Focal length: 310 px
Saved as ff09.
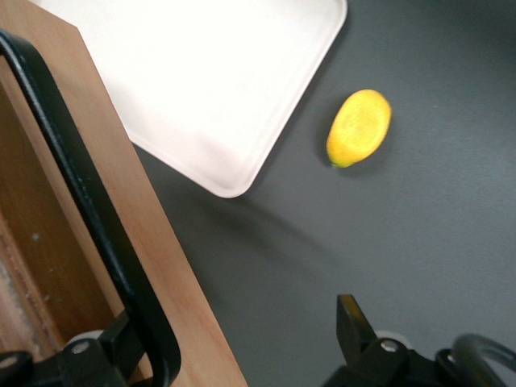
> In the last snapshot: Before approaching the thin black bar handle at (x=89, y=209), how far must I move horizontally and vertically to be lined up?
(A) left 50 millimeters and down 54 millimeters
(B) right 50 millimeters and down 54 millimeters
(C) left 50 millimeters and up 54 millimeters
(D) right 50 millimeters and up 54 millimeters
C
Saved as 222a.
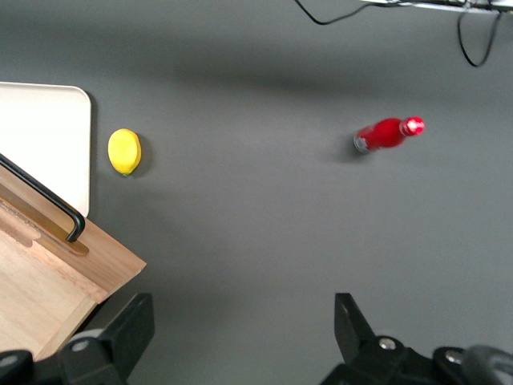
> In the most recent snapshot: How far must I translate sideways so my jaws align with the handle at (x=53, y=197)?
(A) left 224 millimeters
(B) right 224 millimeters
A
